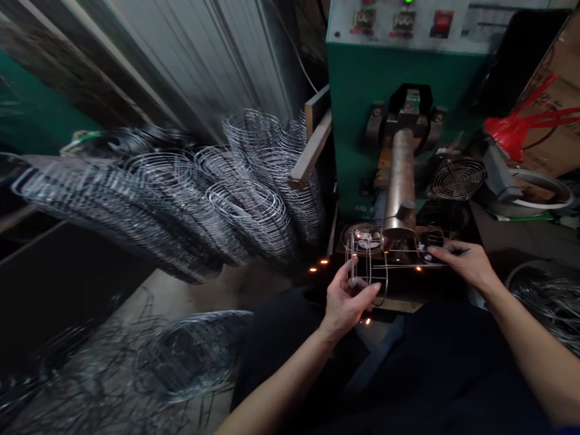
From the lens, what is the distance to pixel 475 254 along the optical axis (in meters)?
0.233

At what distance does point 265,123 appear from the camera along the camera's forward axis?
30.51 inches

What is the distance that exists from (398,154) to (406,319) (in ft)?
2.749

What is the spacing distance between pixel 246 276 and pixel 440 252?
0.984 metres

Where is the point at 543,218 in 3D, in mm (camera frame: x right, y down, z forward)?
(1042, 3, 493)

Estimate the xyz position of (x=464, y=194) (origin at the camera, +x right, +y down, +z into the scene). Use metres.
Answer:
(0.482, -0.089, 0.412)

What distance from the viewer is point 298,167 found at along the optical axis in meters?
0.382

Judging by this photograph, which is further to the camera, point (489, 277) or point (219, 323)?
point (219, 323)

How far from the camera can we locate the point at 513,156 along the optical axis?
0.321 meters

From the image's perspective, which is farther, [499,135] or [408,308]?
[408,308]

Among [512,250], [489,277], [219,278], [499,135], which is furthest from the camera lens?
[219,278]

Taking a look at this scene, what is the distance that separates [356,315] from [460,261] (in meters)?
0.206

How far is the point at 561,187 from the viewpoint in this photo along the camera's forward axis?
1.463 feet

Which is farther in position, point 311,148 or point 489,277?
point 311,148

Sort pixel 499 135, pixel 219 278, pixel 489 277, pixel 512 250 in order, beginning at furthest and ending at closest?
pixel 219 278 > pixel 512 250 > pixel 499 135 > pixel 489 277

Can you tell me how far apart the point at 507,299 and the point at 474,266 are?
2.85 inches

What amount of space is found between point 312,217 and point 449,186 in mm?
487

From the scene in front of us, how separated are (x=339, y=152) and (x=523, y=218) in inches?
33.08

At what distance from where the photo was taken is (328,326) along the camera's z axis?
0.948ft

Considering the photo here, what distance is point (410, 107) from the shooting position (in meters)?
0.292

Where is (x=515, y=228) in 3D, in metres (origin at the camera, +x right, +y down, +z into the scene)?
(0.909, 0.063, 0.525)

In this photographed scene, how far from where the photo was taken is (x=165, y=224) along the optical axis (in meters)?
0.834

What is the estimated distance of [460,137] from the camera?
35.0 cm
